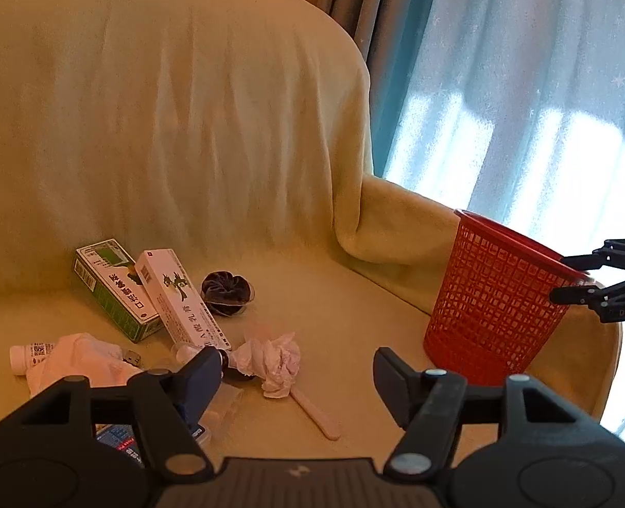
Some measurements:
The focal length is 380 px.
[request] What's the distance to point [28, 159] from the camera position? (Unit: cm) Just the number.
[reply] 27.2
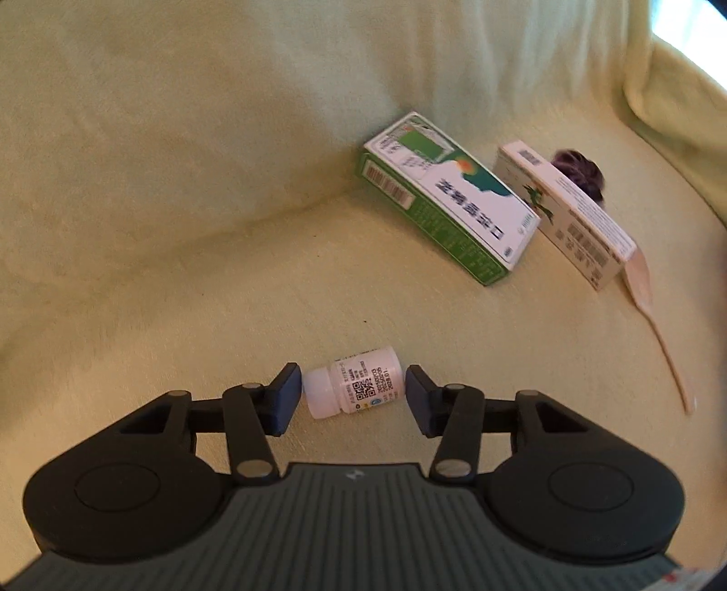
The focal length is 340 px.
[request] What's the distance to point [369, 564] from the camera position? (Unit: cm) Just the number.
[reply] 3.8
